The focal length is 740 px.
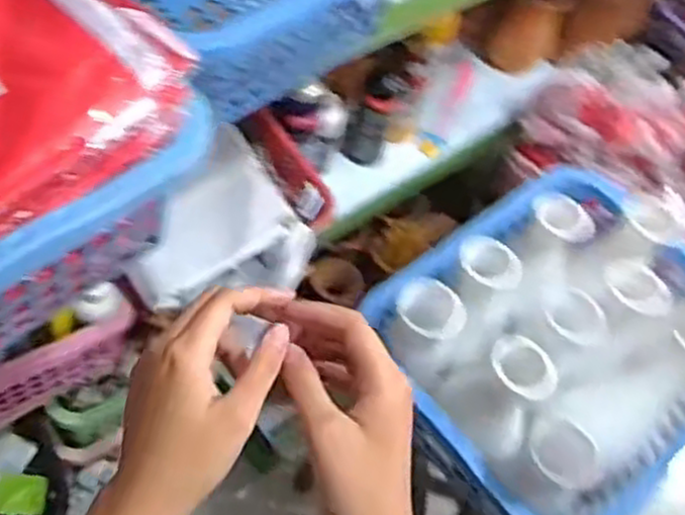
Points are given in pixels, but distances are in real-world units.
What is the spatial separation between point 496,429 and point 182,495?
51.1 cm

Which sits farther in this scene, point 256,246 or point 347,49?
point 256,246

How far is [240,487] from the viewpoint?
1.517 metres

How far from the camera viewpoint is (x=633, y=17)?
136.2cm

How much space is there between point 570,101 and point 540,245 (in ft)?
1.217

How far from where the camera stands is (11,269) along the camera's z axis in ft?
1.384

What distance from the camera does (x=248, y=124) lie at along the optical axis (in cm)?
92.5

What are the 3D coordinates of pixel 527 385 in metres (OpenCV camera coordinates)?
(0.174, 0.120, 0.790)

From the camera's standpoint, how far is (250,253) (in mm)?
833

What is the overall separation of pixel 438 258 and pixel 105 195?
20.50 inches

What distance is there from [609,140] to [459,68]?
278 millimetres

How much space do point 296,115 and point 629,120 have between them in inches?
21.95

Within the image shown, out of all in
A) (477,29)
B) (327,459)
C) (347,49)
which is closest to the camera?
(327,459)

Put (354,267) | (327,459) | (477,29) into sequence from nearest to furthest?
(327,459), (477,29), (354,267)

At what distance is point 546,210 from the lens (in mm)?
903

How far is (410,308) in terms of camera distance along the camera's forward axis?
819 mm

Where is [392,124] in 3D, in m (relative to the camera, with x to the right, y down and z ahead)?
(0.081, -0.223, 1.259)

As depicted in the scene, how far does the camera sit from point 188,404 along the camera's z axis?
393 mm

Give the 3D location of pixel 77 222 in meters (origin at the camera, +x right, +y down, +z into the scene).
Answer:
(-0.164, -0.021, 0.442)

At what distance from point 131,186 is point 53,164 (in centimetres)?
7.6

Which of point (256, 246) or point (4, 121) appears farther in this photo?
point (256, 246)

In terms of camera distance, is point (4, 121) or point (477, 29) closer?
point (4, 121)

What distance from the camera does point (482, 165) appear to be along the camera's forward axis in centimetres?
138.5
